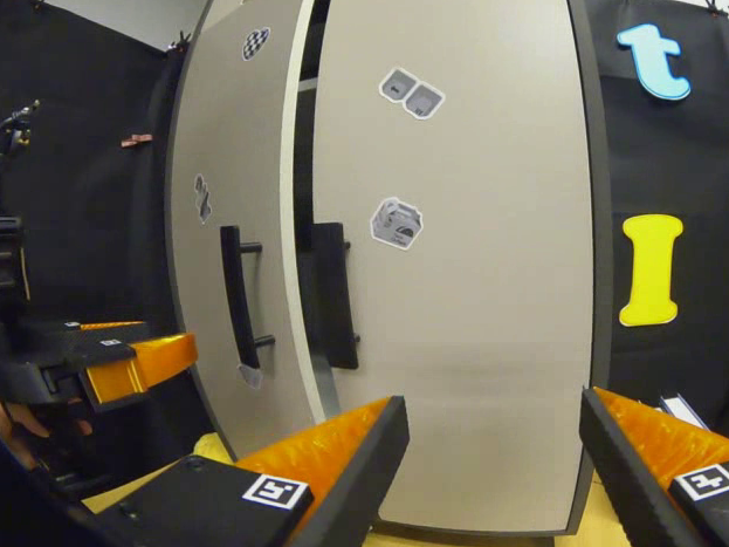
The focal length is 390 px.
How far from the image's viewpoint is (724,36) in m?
0.484

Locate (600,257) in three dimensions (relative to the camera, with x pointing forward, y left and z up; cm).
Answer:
(26.0, -18.9, 1.1)

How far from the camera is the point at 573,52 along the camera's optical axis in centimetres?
23.4

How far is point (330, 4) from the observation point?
318 mm

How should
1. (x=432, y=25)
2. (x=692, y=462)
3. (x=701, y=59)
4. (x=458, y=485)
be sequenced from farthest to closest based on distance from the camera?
(x=701, y=59) > (x=458, y=485) > (x=432, y=25) > (x=692, y=462)

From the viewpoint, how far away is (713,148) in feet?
1.944

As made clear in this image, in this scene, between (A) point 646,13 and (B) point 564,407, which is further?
(A) point 646,13

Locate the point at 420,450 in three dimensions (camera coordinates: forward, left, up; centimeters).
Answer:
(35.6, -4.4, -21.2)

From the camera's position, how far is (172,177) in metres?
0.422

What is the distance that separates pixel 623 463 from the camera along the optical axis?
7.6 cm

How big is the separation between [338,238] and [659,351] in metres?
0.938

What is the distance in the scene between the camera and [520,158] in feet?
0.885

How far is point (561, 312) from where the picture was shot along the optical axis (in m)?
0.279

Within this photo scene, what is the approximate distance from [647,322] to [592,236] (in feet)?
2.438

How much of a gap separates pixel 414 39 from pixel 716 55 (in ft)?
3.393

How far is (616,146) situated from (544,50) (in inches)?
26.09

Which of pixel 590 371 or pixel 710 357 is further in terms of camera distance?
pixel 710 357

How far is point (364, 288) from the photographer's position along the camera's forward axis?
0.337m

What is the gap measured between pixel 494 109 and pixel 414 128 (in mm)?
71

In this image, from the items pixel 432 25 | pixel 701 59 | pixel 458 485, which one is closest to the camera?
pixel 432 25

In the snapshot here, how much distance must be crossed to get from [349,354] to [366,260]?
94 mm

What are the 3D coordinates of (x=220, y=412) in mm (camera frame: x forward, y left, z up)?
(453, 207, -210)

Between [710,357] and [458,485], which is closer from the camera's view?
[458,485]
